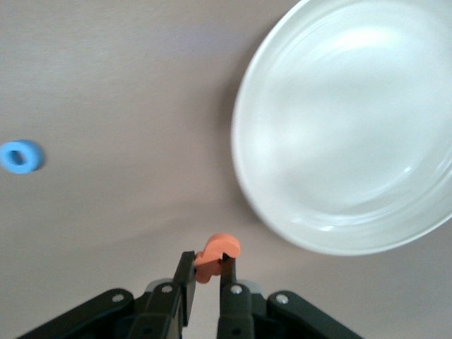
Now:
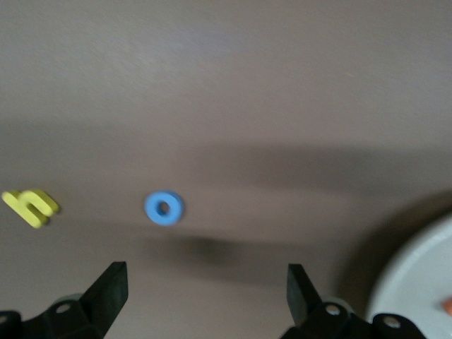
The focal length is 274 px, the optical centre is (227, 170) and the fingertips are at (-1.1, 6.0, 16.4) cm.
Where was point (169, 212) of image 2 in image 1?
[24, 162]
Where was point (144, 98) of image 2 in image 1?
out of view
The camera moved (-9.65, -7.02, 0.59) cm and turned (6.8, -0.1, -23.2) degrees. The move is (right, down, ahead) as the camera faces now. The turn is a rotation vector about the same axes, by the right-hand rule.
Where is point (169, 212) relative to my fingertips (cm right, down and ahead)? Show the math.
In image 1: (24, 162)
Lens distortion: small
With the camera's turn undone = (24, 162) rotated by (-6.8, 0.1, 23.2) degrees = (40, 115)
Shift in x = 40 - 169 = -129 px
Pixels from centre = 40 - 227 = -187 px
Depth = (focal length × move right - pixels from centre × move ahead) / shift = (274 × (-9.65) - (-187) × 0.59) / (-129) = (-2644.1 - (-110.33)) / (-129) = -2533.77 / (-129) = 19.6 cm
Right of the camera = (x - centre x) × depth / focal length = (169 - 227) × 19.6 / 274 = -4.1 cm
Down from the camera = (y - centre y) × depth / focal length = (212 - 170) × 19.6 / 274 = 3.0 cm
Offset = (right, down, depth) - fingertips = (-4.1, 3.0, 19.6) - (-1.1, 6.0, 16.4) = (-3.0, -3.0, 3.2) cm
Between the fingers? no
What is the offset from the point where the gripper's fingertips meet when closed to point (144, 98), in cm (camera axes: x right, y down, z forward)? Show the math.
In image 1: out of view, so can't triangulate
Depth ≈ 18.5 cm
Right of the camera = (x - centre x) × depth / focal length = (144 - 227) × 18.5 / 274 = -5.6 cm
Down from the camera = (y - centre y) × depth / focal length = (98 - 170) × 18.5 / 274 = -4.9 cm
Offset = (right, down, depth) - fingertips = (-5.6, -4.9, 18.5) - (-1.1, 6.0, 16.4) = (-4.5, -10.9, 2.1) cm
Between the fingers? no
